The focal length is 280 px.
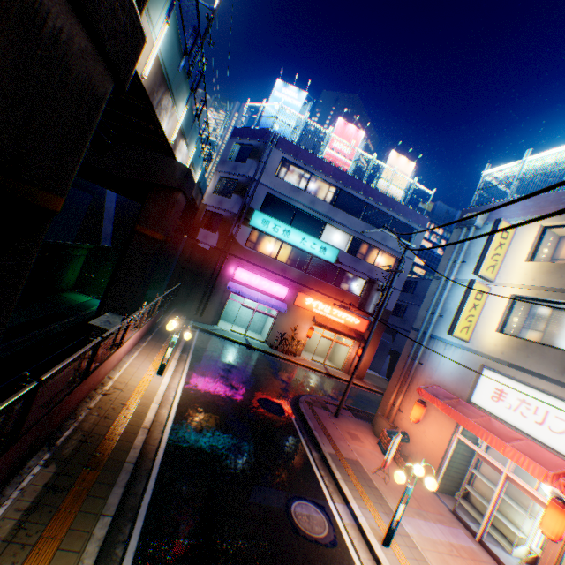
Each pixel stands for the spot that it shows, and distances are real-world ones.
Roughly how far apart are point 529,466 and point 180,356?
45.1 feet

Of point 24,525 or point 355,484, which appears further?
point 355,484

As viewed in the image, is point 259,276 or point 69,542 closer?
point 69,542

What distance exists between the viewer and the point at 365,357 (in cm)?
2536

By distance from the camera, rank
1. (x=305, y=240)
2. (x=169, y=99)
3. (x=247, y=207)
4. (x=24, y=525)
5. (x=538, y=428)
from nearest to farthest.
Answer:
(x=24, y=525), (x=538, y=428), (x=169, y=99), (x=247, y=207), (x=305, y=240)

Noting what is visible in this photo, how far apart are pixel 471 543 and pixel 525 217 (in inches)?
477

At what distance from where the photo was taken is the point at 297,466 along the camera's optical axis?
31.0ft

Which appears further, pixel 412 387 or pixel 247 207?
pixel 247 207

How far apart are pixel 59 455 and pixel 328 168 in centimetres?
2314

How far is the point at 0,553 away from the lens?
13.5ft

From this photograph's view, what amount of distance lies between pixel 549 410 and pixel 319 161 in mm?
20405

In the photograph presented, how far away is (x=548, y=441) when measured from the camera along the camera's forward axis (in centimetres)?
859

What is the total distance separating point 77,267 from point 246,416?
34129 mm

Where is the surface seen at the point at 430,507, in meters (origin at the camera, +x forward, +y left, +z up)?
(9.98, -5.23, -7.94)

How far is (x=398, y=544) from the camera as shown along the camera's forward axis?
7605 mm

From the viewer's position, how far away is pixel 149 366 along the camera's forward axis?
11.5 meters

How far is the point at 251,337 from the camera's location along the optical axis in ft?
76.9

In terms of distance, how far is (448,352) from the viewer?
12703 mm

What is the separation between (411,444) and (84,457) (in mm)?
12455

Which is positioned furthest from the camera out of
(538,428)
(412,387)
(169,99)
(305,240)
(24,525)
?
(305,240)

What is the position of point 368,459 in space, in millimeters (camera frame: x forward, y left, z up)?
(11516, -3509, -7215)

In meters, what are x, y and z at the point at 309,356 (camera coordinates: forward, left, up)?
(26.05, -2.48, -6.80)

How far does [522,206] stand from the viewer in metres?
12.2
